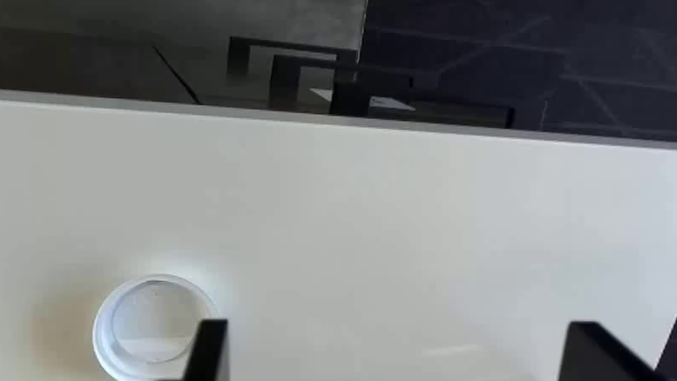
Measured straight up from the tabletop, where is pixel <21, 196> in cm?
0.0
